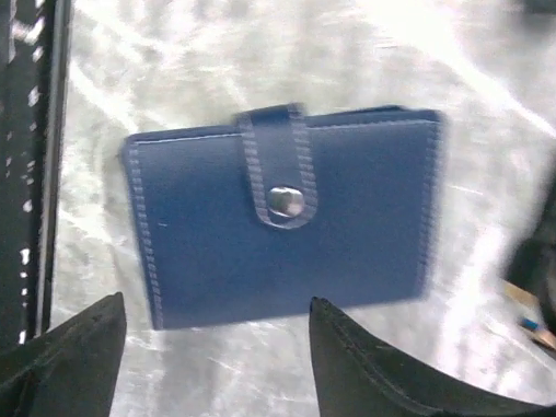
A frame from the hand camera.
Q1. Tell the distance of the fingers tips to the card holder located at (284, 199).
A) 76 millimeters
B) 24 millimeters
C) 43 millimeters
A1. C

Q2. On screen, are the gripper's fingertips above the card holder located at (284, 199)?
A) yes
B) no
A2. B

